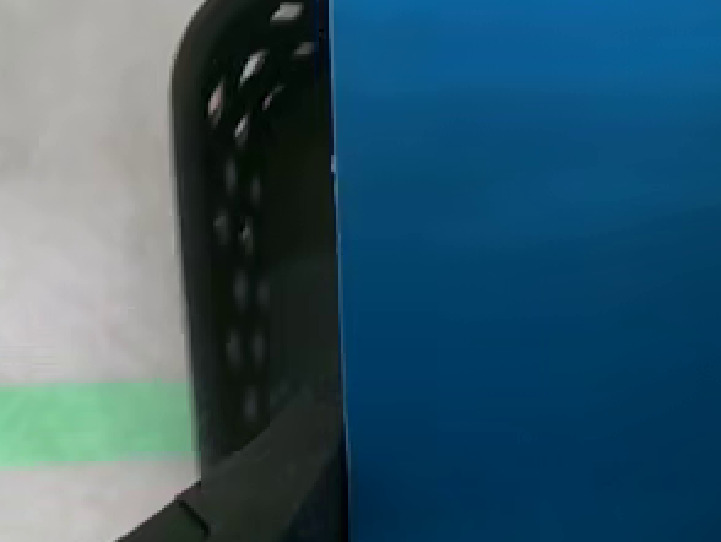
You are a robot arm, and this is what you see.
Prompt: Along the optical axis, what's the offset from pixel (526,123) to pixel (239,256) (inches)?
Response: 4.9 inches

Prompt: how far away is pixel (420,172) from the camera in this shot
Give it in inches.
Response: 3.2 inches

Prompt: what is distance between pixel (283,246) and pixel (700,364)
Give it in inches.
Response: 6.3 inches

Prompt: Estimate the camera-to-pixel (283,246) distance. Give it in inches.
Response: 9.1 inches

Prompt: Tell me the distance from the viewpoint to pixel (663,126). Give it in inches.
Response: 3.1 inches

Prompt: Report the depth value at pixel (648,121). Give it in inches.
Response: 3.1 inches

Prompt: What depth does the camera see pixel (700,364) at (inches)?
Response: 3.2 inches

